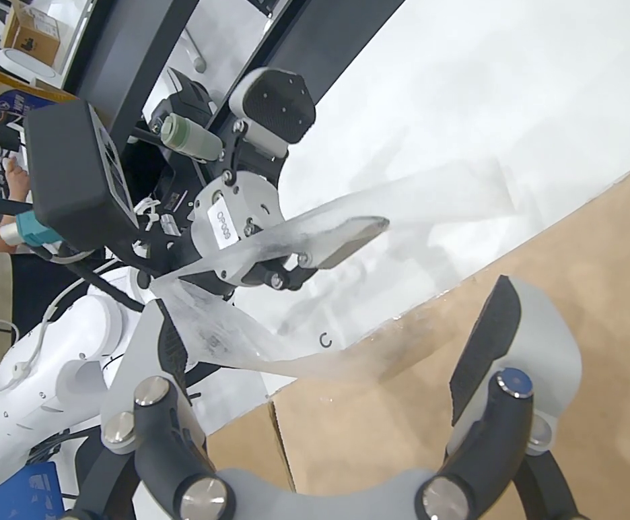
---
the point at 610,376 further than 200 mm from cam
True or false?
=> False
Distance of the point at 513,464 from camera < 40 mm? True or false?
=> False
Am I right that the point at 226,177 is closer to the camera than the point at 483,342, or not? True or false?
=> False
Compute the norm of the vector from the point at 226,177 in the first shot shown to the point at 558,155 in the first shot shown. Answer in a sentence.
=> The distance of the point at 226,177 in the first shot shown from the point at 558,155 in the first shot shown is about 268 mm.
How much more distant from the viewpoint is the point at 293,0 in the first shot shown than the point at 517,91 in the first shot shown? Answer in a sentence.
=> The depth gap between the point at 517,91 in the first shot shown and the farther point at 293,0 in the first shot shown is 501 mm.
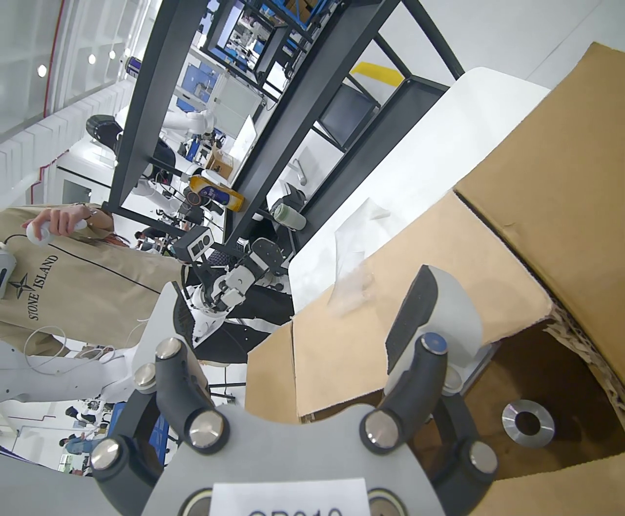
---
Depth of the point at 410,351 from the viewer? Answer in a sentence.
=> The z-distance from the camera to the point at 410,351 is 73 mm.
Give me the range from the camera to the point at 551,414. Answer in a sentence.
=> The z-distance from the camera to the point at 551,414 is 188 mm.
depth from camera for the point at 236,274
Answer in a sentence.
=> The point at 236,274 is at a depth of 397 mm.
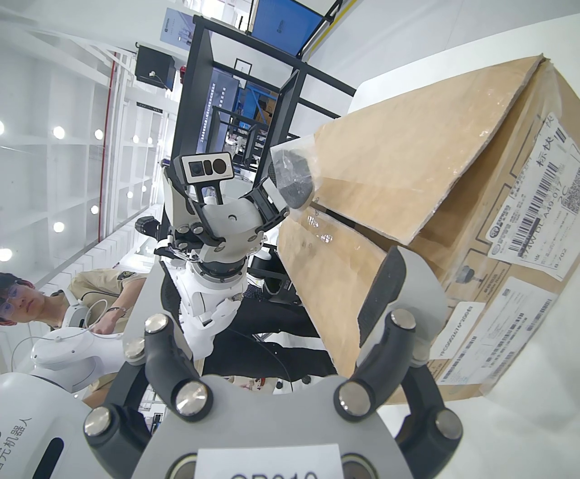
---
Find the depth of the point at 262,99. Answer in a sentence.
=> The distance from the camera to the point at 262,99 is 3037 mm.
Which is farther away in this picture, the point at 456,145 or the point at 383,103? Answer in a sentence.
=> Between the point at 456,145 and the point at 383,103, the greater distance from the camera belongs to the point at 383,103.
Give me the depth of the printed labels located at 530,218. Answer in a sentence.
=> From the viewpoint of this photo, the printed labels located at 530,218 are 132 mm away.
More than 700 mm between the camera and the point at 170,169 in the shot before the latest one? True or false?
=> True
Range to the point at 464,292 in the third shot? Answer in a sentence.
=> The point at 464,292 in the third shot is at a depth of 143 mm.
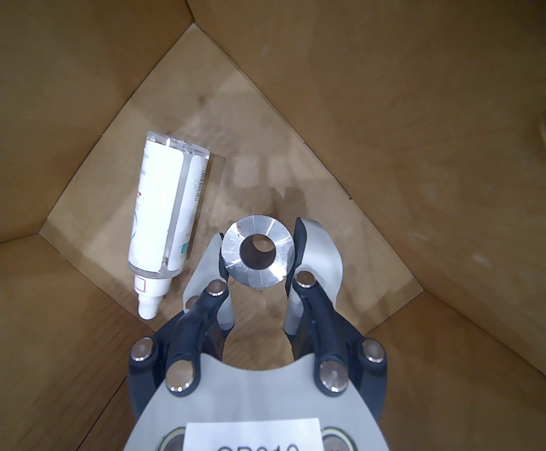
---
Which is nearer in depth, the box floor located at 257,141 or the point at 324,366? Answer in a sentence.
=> In this photo, of the box floor located at 257,141 and the point at 324,366, the one closer to the camera is the point at 324,366.
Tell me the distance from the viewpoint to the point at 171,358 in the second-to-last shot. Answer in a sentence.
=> The point at 171,358 in the second-to-last shot lies at roughly 65 mm from the camera.
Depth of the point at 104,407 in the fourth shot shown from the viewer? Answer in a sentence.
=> The distance between the camera and the point at 104,407 in the fourth shot shown comes out to 125 mm.
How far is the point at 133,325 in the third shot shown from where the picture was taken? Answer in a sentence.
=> From where the picture was taken, the point at 133,325 in the third shot shown is about 81 mm away.
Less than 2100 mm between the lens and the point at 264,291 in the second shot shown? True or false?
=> True
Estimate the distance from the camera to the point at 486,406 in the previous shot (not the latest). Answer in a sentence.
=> Looking through the camera, the point at 486,406 in the previous shot (not the latest) is about 204 mm away.
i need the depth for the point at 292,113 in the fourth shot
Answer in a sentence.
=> The camera sees the point at 292,113 in the fourth shot at a depth of 131 mm.
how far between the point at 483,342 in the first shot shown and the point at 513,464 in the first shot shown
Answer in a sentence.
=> The actual distance between the point at 483,342 in the first shot shown and the point at 513,464 in the first shot shown is close to 32 mm.
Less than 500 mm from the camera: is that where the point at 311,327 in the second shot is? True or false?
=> True
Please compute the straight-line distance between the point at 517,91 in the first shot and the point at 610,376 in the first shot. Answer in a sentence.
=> Measured point to point, the point at 517,91 in the first shot and the point at 610,376 in the first shot are 274 mm apart.
